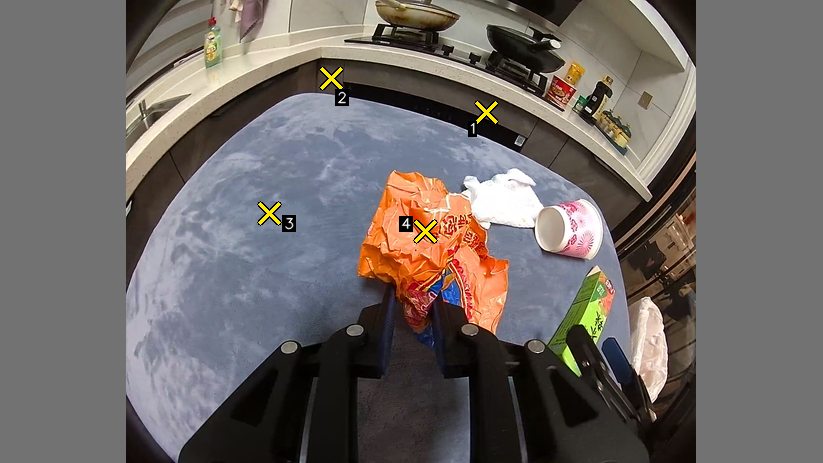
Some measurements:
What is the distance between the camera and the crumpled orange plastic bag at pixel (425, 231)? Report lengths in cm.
10.6 centimeters

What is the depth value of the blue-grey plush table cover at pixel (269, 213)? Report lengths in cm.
17.5 centimeters

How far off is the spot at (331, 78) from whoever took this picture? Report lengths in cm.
52.7 centimeters

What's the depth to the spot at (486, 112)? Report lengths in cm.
53.0 centimeters

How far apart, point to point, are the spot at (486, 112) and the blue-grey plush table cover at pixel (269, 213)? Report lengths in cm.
59.1 centimeters

